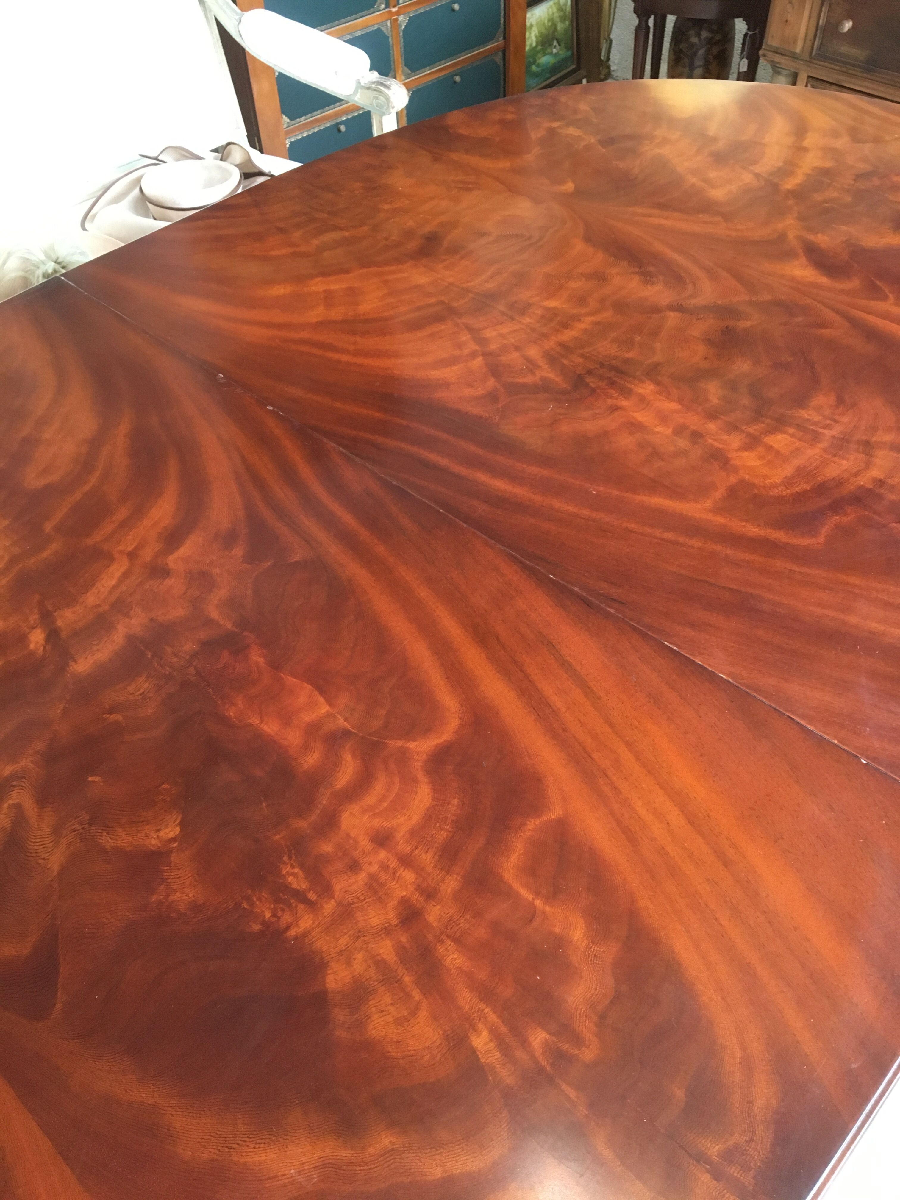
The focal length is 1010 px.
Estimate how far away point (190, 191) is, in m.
1.758
